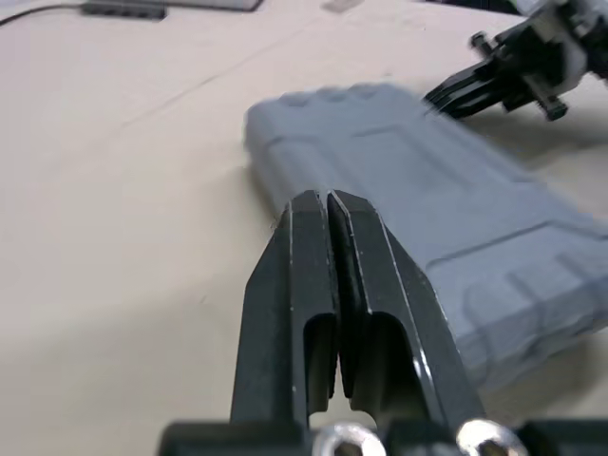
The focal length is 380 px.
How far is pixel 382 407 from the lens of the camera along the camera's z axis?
0.202 ft

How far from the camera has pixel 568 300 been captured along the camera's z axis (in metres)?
0.134

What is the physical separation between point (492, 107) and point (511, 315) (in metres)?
0.282

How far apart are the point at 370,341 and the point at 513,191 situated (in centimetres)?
15.4

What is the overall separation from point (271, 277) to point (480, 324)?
91 mm

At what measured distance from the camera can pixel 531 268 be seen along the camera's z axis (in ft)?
0.465

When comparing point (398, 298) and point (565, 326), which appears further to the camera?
point (565, 326)

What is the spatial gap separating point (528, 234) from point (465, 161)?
0.188 ft

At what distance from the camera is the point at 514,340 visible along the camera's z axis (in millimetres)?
126

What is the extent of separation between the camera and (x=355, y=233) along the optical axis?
6.9 cm

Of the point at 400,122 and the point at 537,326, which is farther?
the point at 400,122

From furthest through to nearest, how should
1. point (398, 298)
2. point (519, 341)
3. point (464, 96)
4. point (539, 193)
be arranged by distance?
point (464, 96) > point (539, 193) > point (519, 341) > point (398, 298)

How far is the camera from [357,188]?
0.580ft

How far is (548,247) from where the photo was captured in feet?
0.494

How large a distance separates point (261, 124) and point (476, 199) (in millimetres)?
125

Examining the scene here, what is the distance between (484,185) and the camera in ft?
0.597

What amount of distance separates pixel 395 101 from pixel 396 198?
0.333 feet

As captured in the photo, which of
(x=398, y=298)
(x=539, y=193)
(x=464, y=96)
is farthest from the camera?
(x=464, y=96)

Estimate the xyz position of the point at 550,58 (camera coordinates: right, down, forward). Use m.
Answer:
(0.179, -0.122, 0.268)

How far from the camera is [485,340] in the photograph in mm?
122

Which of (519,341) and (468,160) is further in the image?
(468,160)

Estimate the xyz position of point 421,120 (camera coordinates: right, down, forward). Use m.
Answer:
(0.072, -0.065, 0.228)

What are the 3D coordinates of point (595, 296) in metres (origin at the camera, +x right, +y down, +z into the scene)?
(0.109, 0.027, 0.138)
